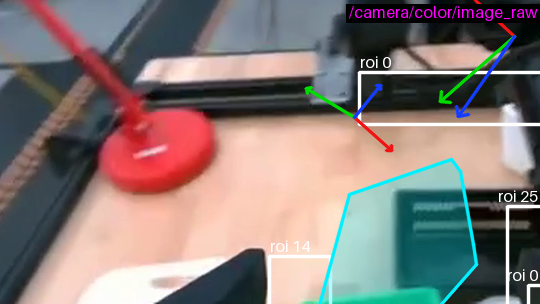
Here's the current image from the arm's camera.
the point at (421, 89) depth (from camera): 65.5 cm
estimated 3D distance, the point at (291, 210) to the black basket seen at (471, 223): 20.2 cm
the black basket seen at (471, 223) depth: 45.8 cm
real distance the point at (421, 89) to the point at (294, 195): 24.5 cm
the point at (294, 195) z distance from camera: 57.1 cm
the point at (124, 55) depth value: 276.3 cm
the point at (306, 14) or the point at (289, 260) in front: the point at (289, 260)
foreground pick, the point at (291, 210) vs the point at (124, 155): the point at (291, 210)
